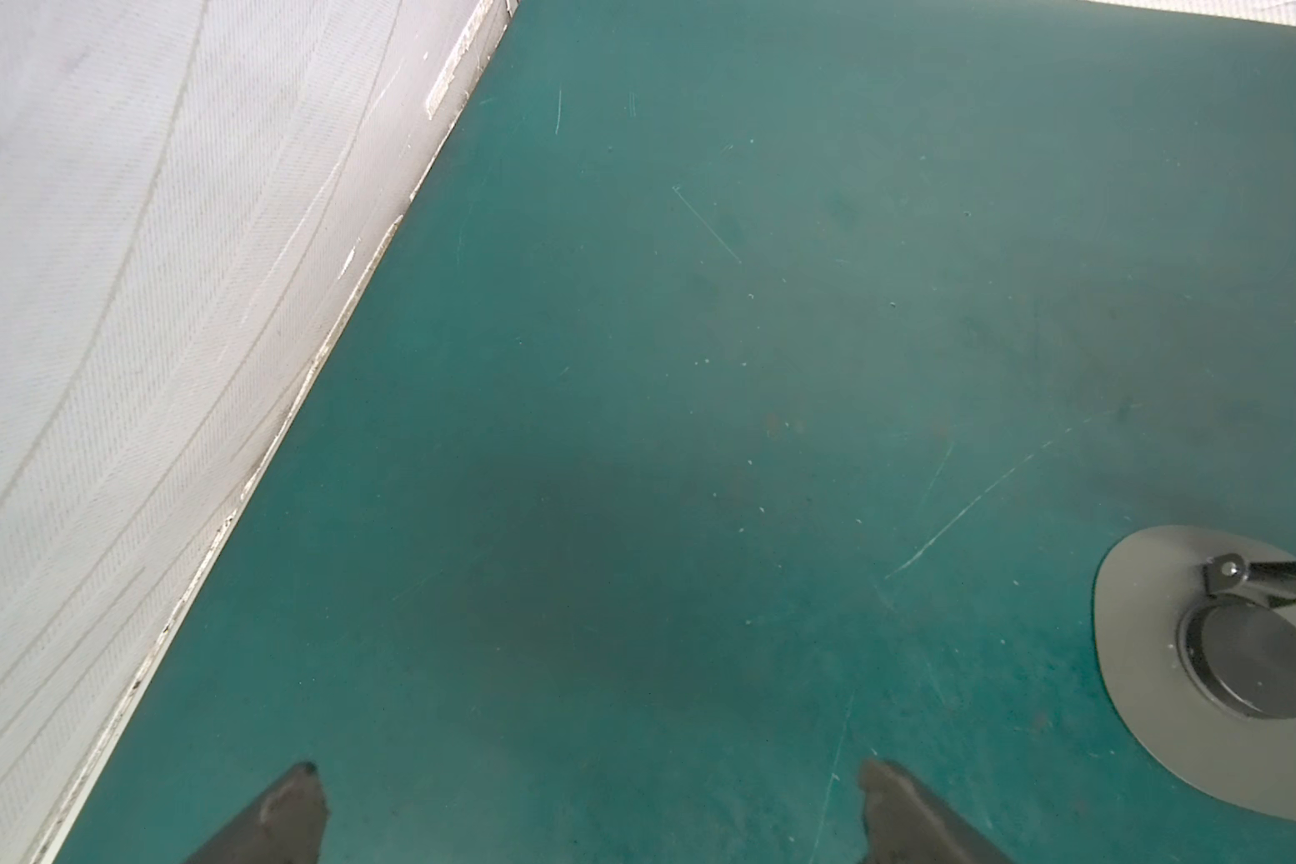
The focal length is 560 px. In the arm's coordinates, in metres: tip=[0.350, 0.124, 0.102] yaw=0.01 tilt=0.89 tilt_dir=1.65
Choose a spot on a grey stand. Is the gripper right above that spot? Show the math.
Grey stand: at (1247, 699)
Spot straight below the gripper: (613, 785)
Gap right in the picture ≈ 0.196 m
Gap up in the picture ≈ 0.020 m
Picture right, in the arm's axes = (cos(yaw), sin(yaw)) = (cos(0.01), sin(0.01)) = (1.000, 0.010)
Picture up, in the arm's axes = (-sin(yaw), cos(yaw)) = (-0.010, 1.000)
Move = gap right * picture right + gap up * picture up = 0.196 * (1.000, 0.010) + 0.020 * (-0.010, 1.000) = (0.196, 0.022) m
Target = tip + move = (0.350, 0.124) + (0.196, 0.022) = (0.546, 0.146) m
Length of the move = sqrt(0.196^2 + 0.022^2) = 0.197 m
Lined up (within 0.02 m)? 0.197 >= 0.02, so no
